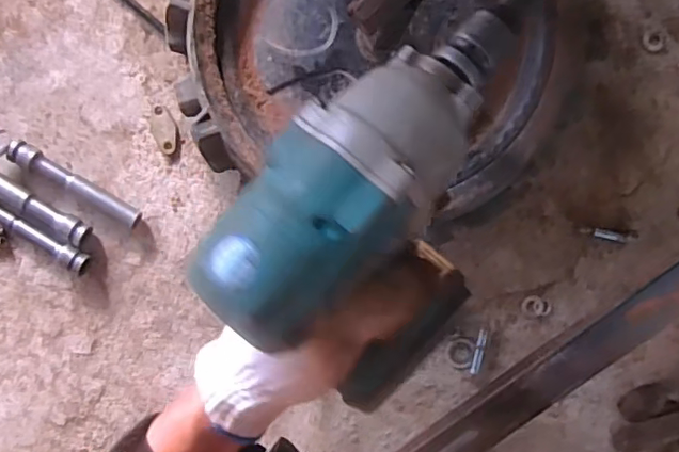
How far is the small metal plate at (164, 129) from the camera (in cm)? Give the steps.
Opposite edges: (153, 106), (176, 155)
Actual size ≈ 4.9 cm
Size in pixels = √((176 − 153)² + (155 − 106)²) = 54 px
Focal length ≈ 600 px
Depth = focal length × actual size ÷ size in pixels = 600 × 4.9 ÷ 54 = 54.4 cm
